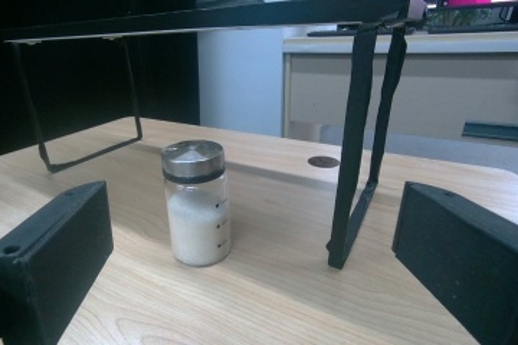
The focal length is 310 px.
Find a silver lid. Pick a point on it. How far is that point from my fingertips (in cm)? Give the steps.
Where the fingertips would meet: pixel (249, 190), depth ≈ 11.2 cm
Silver lid: pixel (193, 157), depth ≈ 30.9 cm
Ahead = object depth − fingertip depth = 30.9 − 11.2 = 19.7 cm
Right of the fingertips ≈ -3.9 cm
Down from the fingertips ≈ -2.1 cm
Distance = √(ahead² + right² + down²) = √(19.7² + (-3.9)² + (-2.1)²) = 20.2 cm
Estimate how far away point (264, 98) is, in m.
1.900
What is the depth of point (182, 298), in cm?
30.0
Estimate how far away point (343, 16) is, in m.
0.225
